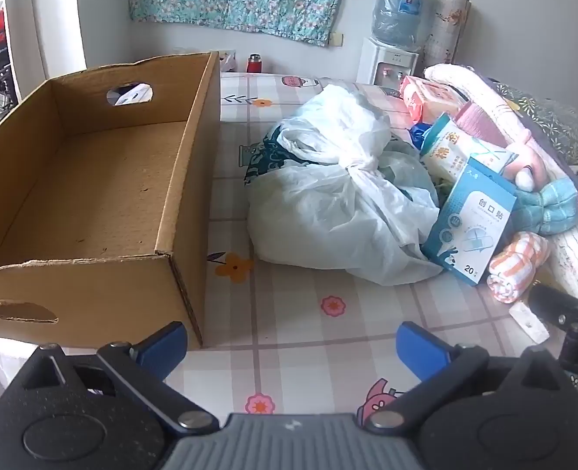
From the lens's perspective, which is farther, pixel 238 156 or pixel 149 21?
pixel 149 21

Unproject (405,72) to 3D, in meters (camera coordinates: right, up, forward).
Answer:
(0.653, 0.930, 1.586)

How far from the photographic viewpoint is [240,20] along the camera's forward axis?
157.6cm

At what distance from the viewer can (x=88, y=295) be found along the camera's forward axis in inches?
6.28

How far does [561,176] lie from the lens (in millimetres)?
373

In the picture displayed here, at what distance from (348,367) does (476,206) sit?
0.700ft

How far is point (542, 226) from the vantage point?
330 millimetres

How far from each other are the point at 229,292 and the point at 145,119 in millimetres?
347

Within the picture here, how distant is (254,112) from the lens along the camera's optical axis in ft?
1.673

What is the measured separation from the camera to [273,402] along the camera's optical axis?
0.209 meters

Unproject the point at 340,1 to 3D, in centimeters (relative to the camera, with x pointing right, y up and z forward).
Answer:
(29.2, 135.9, 150.6)

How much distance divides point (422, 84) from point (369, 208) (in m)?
0.450

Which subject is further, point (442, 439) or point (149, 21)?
point (149, 21)

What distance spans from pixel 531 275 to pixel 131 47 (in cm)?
210.1

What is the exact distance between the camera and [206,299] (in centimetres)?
26.5

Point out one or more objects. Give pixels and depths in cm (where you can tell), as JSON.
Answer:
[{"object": "blue plaster box", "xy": [472, 226], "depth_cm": 29.8}, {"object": "orange-striped rolled cloth", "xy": [515, 266], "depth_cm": 27.1}, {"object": "knotted white plastic bag", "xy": [341, 196], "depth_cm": 24.3}, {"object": "water dispenser", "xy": [389, 52]}, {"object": "empty cardboard box", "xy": [85, 196], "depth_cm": 34.5}, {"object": "red flask", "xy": [254, 63], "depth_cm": 169.9}]

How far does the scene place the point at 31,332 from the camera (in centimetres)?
19.4

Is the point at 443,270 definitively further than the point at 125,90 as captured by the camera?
No
